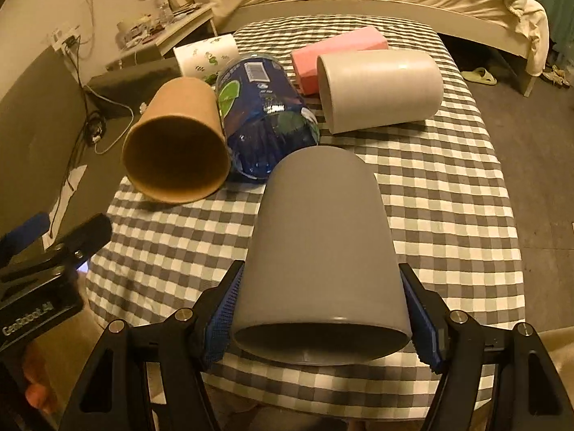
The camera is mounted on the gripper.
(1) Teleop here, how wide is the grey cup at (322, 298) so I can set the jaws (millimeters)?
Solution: I'd put it at 60 millimeters.
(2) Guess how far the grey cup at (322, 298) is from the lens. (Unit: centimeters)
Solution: I'd say 7.1 centimeters.
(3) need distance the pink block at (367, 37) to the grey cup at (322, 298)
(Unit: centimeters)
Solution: Straight line: 24.2 centimeters.
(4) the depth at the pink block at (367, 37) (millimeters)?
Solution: Somewhere near 211 millimeters.
